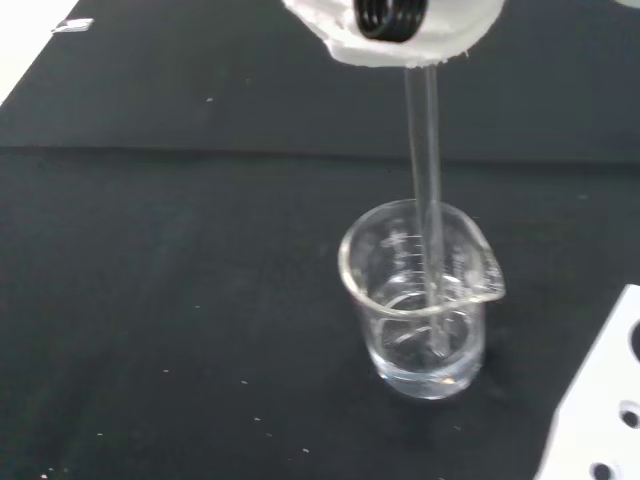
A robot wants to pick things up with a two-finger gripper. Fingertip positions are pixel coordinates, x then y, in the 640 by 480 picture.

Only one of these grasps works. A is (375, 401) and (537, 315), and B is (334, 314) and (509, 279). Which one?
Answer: B

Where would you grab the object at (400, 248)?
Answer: [[331, 293], [511, 275]]

